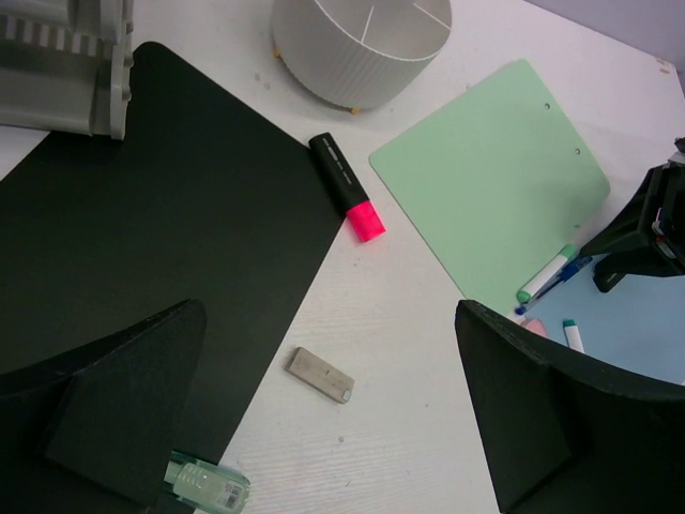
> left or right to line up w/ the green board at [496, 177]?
Right
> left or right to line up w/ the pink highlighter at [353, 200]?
Right
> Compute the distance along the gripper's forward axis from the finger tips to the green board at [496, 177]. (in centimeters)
About 29.4 centimeters
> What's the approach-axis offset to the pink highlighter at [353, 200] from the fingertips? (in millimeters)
About 192 millimeters
